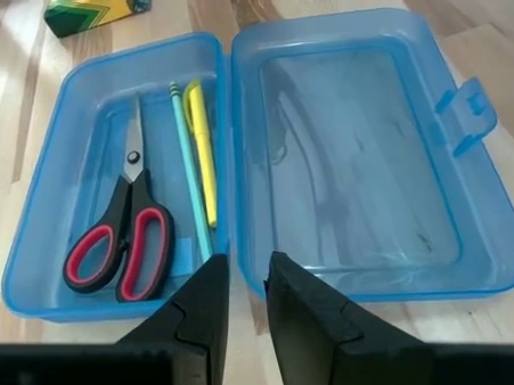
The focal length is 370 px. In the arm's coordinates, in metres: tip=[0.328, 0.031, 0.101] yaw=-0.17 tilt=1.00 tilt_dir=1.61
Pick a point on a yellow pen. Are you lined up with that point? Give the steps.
Yellow pen: pixel (194, 108)
Spot straight below the gripper: (296, 353)
Gap right in the image ~ -0.052 m
Gap up in the image ~ 0.180 m
Image right, in the arm's axes = (cos(yaw), sin(yaw)) = (cos(-0.17), sin(-0.17)) = (0.986, -0.169)
Image up, in the arm's axes = (-sin(yaw), cos(yaw)) = (0.169, 0.986)
Move = gap right * image right + gap up * image up = -0.052 * (0.986, -0.169) + 0.180 * (0.169, 0.986) = (-0.021, 0.186) m
New position = tip + move = (0.328, 0.031) + (-0.021, 0.186) = (0.307, 0.217) m
Distance to move = sqrt((-0.021)**2 + 0.186**2) = 0.187 m
Lined up (within 0.02 m)? 0.187 >= 0.02, so no
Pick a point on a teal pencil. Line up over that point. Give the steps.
Teal pencil: pixel (189, 165)
Spot straight below the gripper: (296, 353)
Gap right in the image ~ -0.057 m
Gap up in the image ~ 0.129 m
Image right, in the arm's axes = (cos(yaw), sin(yaw)) = (cos(-0.17), sin(-0.17)) = (0.986, -0.169)
Image up, in the arm's axes = (-sin(yaw), cos(yaw)) = (0.169, 0.986)
Move = gap right * image right + gap up * image up = -0.057 * (0.986, -0.169) + 0.129 * (0.169, 0.986) = (-0.034, 0.137) m
New position = tip + move = (0.328, 0.031) + (-0.034, 0.137) = (0.294, 0.168) m
Distance to move = sqrt((-0.034)**2 + 0.137**2) = 0.141 m
Lined up before moving (within 0.02 m)? 0.141 >= 0.02, so no
